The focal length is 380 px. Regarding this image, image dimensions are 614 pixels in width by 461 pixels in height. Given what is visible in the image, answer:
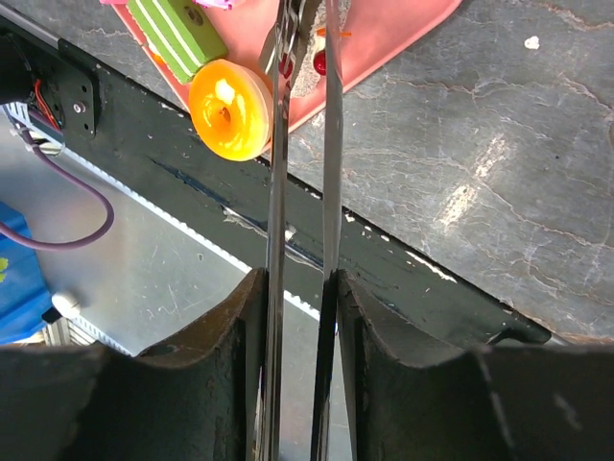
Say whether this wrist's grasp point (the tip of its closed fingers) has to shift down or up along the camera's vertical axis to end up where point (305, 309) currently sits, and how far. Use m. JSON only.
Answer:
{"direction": "down", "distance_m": 0.060}

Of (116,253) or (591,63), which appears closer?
(591,63)

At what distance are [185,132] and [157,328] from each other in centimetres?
32.3

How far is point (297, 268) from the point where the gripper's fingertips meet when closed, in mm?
201

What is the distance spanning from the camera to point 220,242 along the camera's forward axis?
38.1 centimetres

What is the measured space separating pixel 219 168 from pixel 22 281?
1.505ft

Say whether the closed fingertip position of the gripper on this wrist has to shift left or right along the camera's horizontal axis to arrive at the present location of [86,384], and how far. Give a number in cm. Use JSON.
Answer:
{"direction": "left", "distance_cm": 1.7}

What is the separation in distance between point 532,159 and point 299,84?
154mm

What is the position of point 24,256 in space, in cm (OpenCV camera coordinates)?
(-42.5, 3.8, 56.3)

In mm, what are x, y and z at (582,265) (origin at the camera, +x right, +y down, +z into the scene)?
(180, 22, 241)

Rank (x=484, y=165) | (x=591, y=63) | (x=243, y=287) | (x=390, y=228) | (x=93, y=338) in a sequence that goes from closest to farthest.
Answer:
(x=243, y=287) < (x=591, y=63) < (x=484, y=165) < (x=390, y=228) < (x=93, y=338)

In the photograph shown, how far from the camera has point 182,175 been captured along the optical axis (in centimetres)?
35.8

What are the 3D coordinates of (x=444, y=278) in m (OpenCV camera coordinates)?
(0.108, 0.036, 0.291)

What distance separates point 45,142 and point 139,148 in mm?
161

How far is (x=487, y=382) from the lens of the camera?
32 mm

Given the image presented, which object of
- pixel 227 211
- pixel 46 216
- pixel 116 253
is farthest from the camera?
pixel 46 216

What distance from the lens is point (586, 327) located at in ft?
0.856

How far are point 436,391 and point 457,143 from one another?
233 millimetres

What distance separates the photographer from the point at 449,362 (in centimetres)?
3.5

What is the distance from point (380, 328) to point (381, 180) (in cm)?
20.0

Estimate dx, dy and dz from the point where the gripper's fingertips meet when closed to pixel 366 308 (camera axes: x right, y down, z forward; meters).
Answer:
(0.019, 0.003, -0.048)

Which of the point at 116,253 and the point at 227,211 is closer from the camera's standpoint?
the point at 227,211

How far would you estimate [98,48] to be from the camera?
0.328 m

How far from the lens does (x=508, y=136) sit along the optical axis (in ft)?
0.731

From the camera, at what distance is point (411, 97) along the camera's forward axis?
236 mm

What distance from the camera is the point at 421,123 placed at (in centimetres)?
24.1

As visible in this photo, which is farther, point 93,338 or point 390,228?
point 93,338
